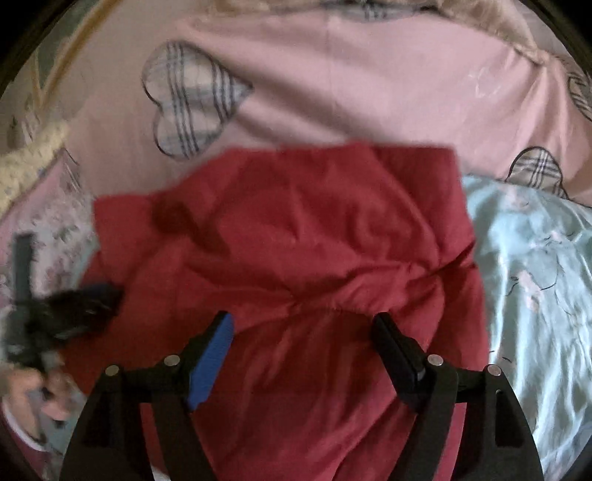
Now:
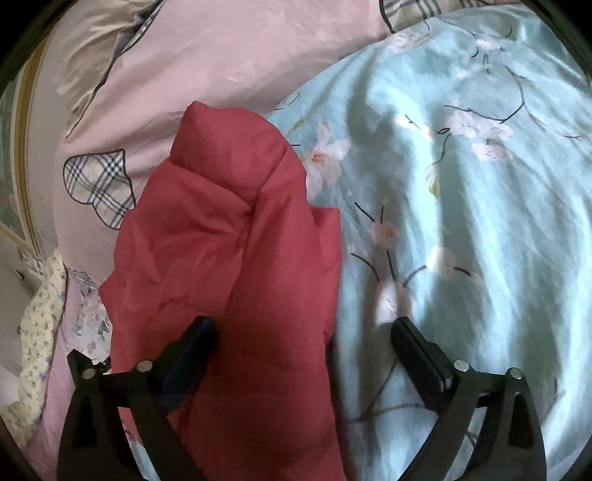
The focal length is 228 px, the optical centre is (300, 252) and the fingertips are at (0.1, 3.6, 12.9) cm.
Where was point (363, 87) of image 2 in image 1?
[487, 220]
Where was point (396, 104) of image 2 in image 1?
[500, 246]
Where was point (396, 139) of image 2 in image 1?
[496, 271]
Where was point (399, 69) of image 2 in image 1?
[509, 222]
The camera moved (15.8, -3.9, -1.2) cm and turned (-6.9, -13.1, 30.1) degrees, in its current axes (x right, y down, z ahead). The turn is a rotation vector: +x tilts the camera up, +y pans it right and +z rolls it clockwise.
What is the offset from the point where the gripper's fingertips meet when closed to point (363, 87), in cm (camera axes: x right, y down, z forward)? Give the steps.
Same point in image 1: (487, 220)
Lens distortion: too large to triangulate
Depth ≈ 15.6 cm
Right of the camera ≈ 5.5 cm
Down from the camera ≈ -14.5 cm
From the fingertips = (right, down, depth) - fingertips = (5.5, -14.5, 15.6) - (0.1, 3.6, 12.9) = (5.4, -18.1, 2.7) cm
Would the fingertips close on that exact spot? no
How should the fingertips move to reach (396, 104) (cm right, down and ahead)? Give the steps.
Same point in image 1: (500, 246)
Lens distortion: too large to triangulate
Depth ≈ 13.8 cm
Right of the camera ≈ 7.5 cm
Down from the camera ≈ -11.5 cm
From the fingertips = (right, down, depth) - fingertips = (7.5, -11.5, 13.8) - (0.1, 3.6, 12.9) = (7.4, -15.1, 0.9) cm
Would the fingertips close on that exact spot? no
